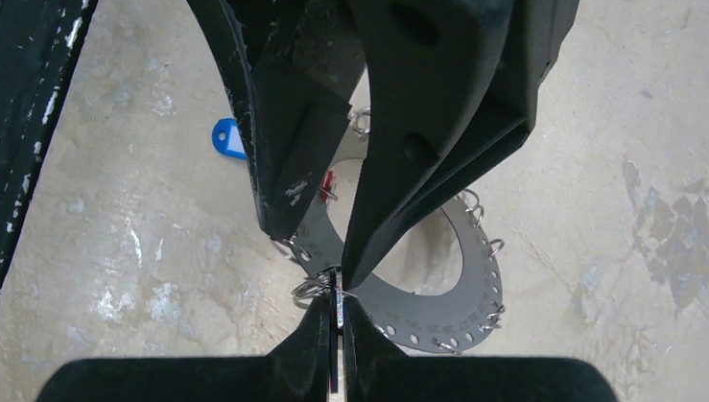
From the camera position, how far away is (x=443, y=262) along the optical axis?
0.27m

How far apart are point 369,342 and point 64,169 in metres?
0.23

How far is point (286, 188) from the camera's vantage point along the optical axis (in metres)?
0.14

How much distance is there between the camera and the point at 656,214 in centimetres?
30.8

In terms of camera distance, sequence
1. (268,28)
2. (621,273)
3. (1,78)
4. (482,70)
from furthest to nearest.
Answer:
(621,273), (1,78), (268,28), (482,70)

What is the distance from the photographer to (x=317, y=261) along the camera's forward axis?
168 millimetres

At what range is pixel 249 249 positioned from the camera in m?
0.25

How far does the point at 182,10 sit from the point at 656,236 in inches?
14.11

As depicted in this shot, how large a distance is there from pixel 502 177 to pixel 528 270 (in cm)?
6.5

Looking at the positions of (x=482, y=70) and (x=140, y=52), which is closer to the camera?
(x=482, y=70)

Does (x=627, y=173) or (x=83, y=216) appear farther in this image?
(x=627, y=173)

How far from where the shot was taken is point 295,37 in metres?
0.11

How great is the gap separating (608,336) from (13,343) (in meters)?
0.38

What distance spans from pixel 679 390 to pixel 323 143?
1.092ft

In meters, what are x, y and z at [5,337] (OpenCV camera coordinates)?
(-0.194, 0.075, 0.220)

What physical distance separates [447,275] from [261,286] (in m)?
0.12

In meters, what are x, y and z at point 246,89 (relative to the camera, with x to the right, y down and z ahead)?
(-0.029, -0.029, 0.111)

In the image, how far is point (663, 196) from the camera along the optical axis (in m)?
0.31

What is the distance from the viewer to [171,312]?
238mm

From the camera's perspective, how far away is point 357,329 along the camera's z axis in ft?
0.34

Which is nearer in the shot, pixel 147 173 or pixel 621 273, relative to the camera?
pixel 147 173

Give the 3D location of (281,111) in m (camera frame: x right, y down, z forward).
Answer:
(-0.021, -0.025, 0.119)

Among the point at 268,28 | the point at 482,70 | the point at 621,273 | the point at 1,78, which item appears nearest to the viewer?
the point at 482,70
